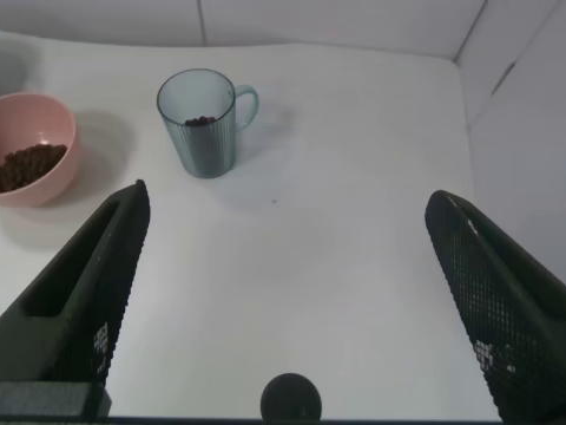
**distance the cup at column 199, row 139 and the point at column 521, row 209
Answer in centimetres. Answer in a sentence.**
distance from the cup at column 199, row 139 to the point at column 521, row 209 is roughly 34.0 cm

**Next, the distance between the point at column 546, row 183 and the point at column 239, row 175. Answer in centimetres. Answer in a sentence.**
Measured point to point, the point at column 546, row 183 and the point at column 239, row 175 are 32.1 cm apart.

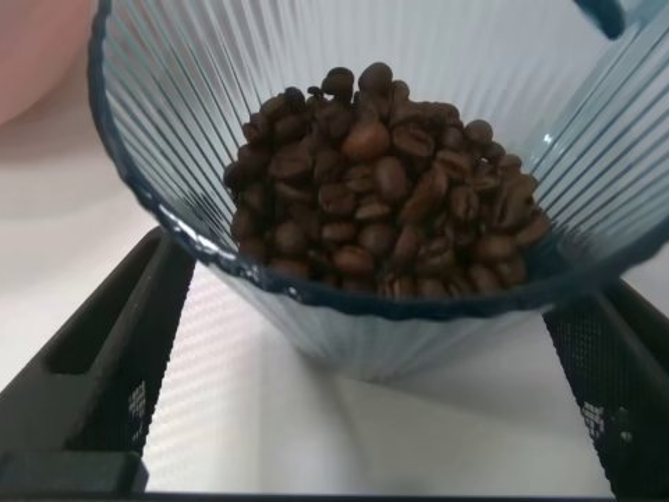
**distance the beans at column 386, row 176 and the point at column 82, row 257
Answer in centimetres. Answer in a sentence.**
distance from the beans at column 386, row 176 to the point at column 82, row 257 is roughly 11.7 cm

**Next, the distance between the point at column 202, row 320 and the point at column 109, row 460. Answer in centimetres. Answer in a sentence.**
Measured point to point, the point at column 202, row 320 and the point at column 109, row 460 are 9.1 cm apart.

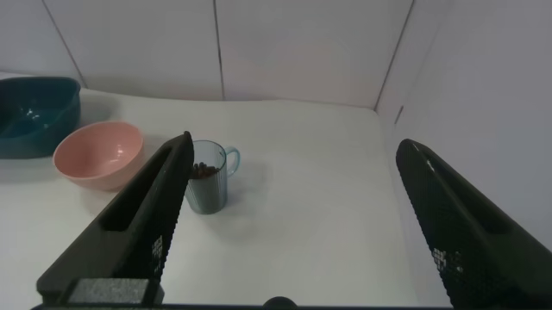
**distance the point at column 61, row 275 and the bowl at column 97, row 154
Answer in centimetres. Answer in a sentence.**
distance from the point at column 61, row 275 to the bowl at column 97, row 154 is roughly 56.0 cm

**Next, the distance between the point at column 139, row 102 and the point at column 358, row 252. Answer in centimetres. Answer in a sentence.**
Measured point to point, the point at column 139, row 102 and the point at column 358, row 252 are 62.8 cm apart.

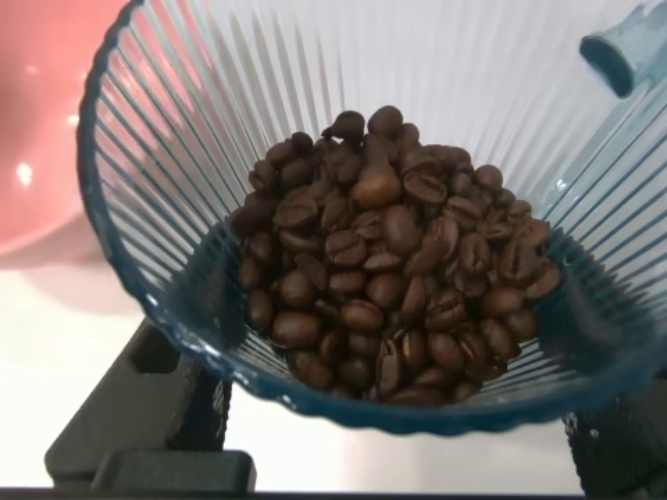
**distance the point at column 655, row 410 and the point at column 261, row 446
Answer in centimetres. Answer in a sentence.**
distance from the point at column 655, row 410 to the point at column 261, row 446 is roughly 10.8 cm

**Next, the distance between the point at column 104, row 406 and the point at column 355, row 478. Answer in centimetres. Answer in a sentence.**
Measured point to point, the point at column 104, row 406 and the point at column 355, row 478 are 8.8 cm apart.

